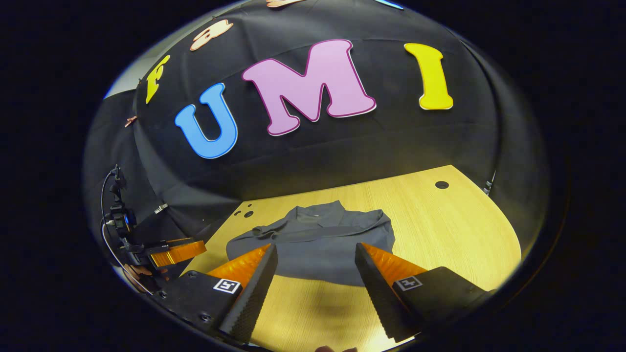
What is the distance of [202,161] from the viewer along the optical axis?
580mm

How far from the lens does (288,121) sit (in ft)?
1.544

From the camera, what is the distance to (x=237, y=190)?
2.274ft

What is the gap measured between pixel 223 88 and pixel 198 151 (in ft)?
1.078

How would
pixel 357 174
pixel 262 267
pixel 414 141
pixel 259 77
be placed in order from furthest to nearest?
pixel 357 174, pixel 414 141, pixel 259 77, pixel 262 267

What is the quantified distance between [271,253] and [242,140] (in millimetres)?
513

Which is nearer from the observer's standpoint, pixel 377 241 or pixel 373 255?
pixel 373 255

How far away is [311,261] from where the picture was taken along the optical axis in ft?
1.126

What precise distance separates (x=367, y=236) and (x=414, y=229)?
141mm

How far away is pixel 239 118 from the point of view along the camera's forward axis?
46.7 cm

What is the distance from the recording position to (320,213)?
1.835 ft

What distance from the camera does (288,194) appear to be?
2.389 ft

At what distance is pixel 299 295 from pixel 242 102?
651mm

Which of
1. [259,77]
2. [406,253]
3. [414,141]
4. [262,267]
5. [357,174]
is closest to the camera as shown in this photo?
[262,267]

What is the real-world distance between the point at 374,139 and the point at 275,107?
1.147ft

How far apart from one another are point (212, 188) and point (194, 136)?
316mm

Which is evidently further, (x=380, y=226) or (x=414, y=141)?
(x=414, y=141)

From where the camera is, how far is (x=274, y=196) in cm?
73.7

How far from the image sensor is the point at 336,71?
353 millimetres

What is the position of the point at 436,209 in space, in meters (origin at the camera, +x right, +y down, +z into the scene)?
(0.374, 0.100, 0.367)

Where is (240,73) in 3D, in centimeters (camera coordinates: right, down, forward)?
(-24.3, -40.2, 36.4)

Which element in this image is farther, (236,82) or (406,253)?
(236,82)

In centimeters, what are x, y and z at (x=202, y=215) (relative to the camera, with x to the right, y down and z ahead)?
(-67.6, 24.3, 76.1)
